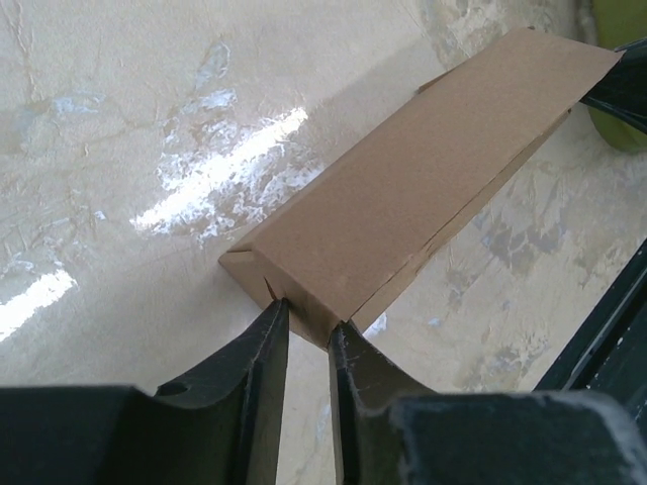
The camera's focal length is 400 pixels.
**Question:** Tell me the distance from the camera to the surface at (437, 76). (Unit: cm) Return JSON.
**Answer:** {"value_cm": 28.8}

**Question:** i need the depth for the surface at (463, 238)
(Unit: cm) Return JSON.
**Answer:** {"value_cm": 29.2}

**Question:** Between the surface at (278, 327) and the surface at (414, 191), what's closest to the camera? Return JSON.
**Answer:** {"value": "surface at (278, 327)"}

